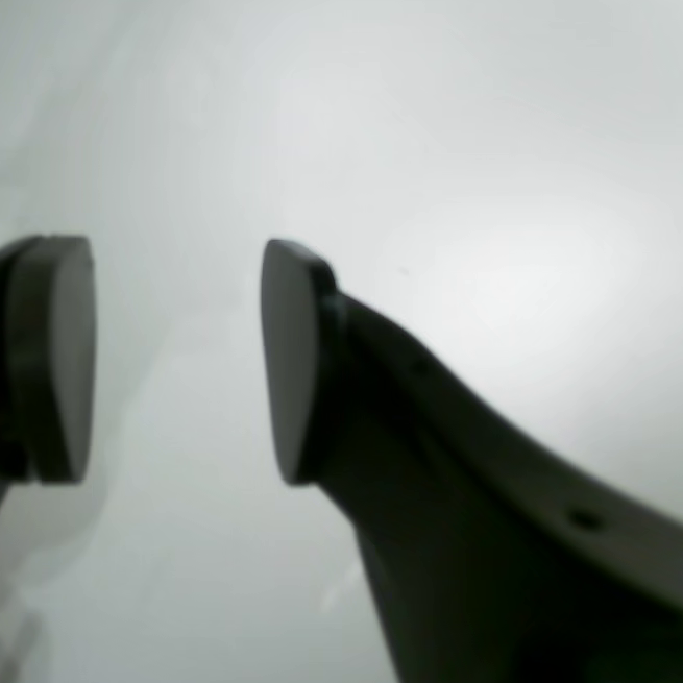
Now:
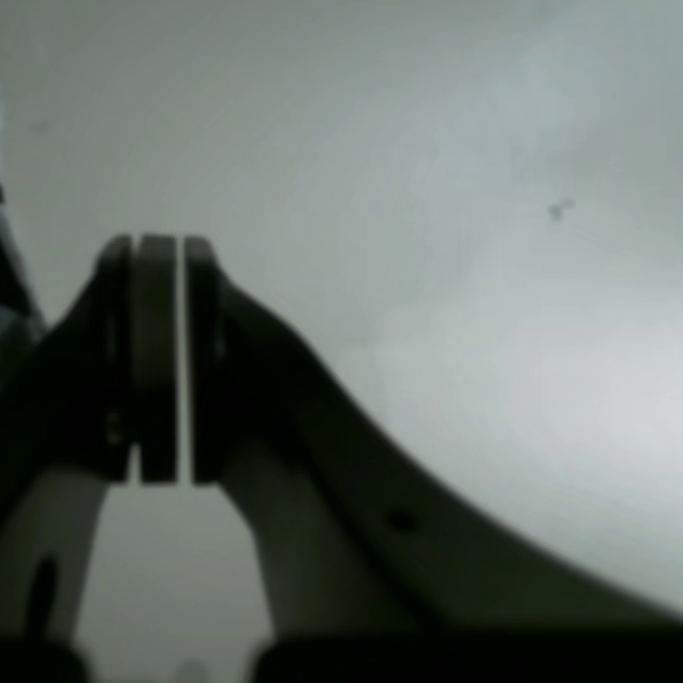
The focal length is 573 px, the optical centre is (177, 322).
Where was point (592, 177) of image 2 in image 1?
out of view
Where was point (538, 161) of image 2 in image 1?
out of view
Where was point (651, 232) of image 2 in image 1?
[17, 124]
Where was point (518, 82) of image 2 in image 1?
out of view
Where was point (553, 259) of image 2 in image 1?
out of view
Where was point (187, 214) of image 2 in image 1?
out of view
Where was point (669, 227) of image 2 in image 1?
[28, 119]
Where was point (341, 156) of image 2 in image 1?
out of view
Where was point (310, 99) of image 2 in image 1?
out of view
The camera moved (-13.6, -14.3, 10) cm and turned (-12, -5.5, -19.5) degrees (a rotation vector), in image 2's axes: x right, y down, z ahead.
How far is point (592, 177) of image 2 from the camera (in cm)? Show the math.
Same point in image 1: out of view, so can't triangulate
Depth by eye ≈ 15.3 cm
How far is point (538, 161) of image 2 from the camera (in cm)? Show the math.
Same point in image 1: out of view, so can't triangulate
Depth by eye ≈ 15.2 cm
